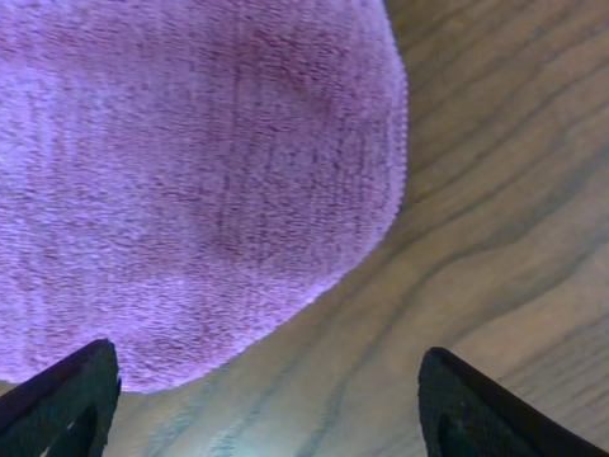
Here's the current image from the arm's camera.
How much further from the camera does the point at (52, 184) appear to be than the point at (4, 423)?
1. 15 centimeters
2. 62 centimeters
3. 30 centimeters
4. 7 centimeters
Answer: 4
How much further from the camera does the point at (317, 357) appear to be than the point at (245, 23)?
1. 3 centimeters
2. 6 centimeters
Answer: 1
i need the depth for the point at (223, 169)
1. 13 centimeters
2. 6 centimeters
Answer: 1
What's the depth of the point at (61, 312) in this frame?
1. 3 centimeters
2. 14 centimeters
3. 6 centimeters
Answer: 2
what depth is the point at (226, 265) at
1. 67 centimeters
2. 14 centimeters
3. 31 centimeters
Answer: 2
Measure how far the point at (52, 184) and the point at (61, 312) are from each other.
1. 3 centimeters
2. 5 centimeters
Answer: 2
